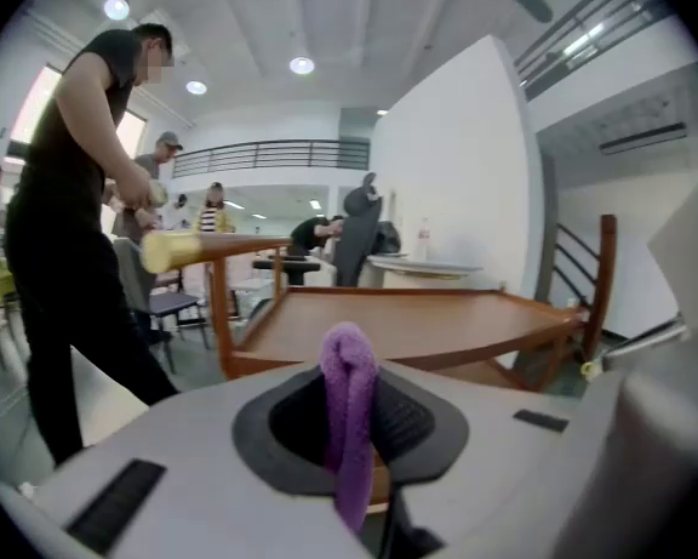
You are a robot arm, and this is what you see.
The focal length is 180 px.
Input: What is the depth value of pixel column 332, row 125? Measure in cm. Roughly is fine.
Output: 352
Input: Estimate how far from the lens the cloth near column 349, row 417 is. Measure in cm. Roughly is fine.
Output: 8
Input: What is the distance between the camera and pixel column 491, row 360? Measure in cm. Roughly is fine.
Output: 46
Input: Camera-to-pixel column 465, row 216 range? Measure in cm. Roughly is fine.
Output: 86
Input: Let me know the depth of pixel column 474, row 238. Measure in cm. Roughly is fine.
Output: 80
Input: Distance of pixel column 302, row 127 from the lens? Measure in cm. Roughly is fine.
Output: 342
